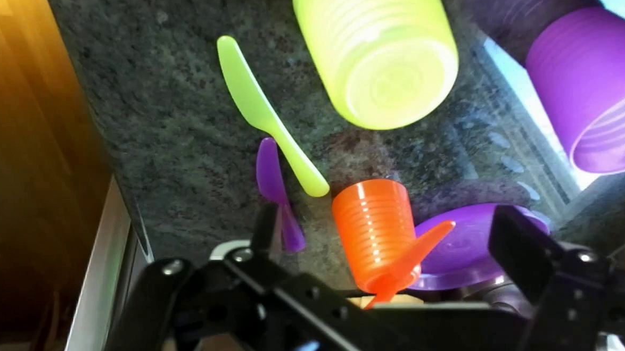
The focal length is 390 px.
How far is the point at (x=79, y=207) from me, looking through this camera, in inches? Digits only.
70.5
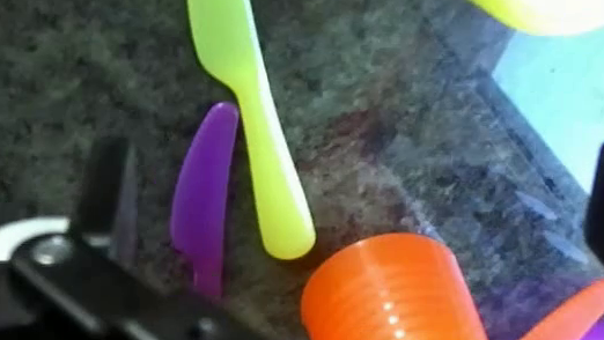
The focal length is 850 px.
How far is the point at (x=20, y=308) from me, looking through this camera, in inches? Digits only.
4.3
